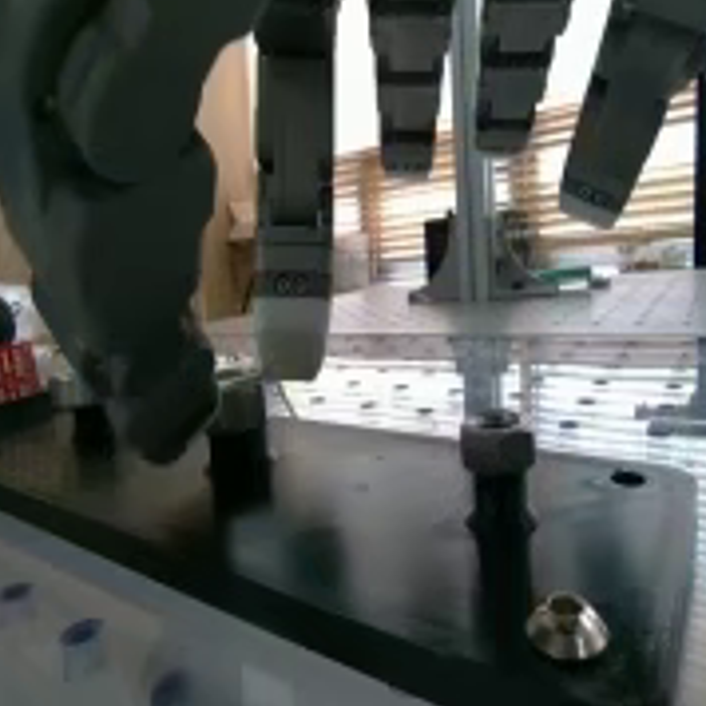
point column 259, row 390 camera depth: 133 mm.
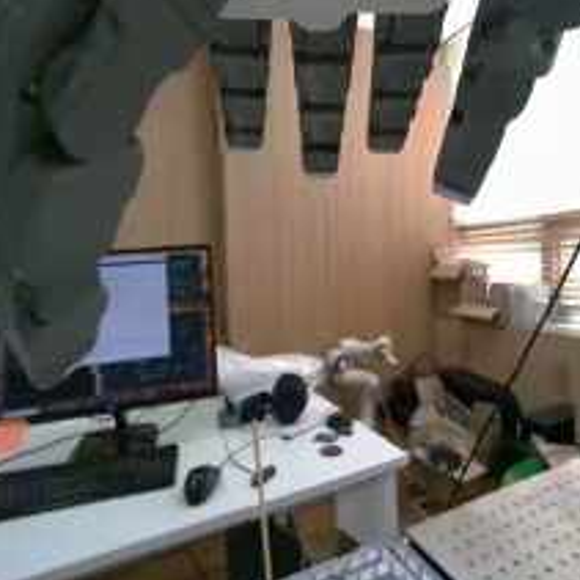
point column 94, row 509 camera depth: 747 mm.
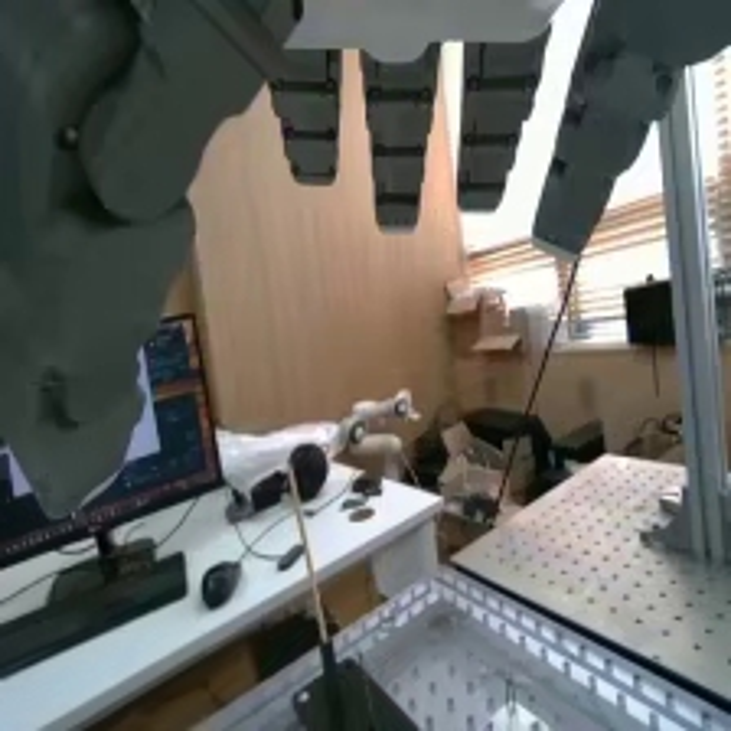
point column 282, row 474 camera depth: 1191 mm.
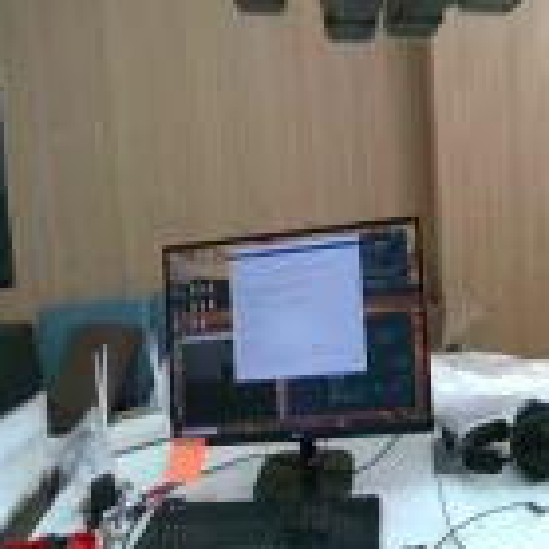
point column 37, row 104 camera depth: 2811 mm.
